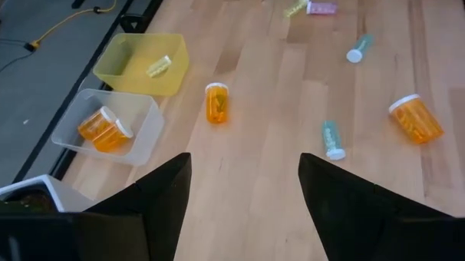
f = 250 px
Turn the picture upside down. Is the small teal cylindrical bottle at (336,153) now to the right or left of the orange pill bottle at (409,111)? right
Would shoving the small teal cylindrical bottle at (336,153) leftward bring it closer to the middle of the picture? yes
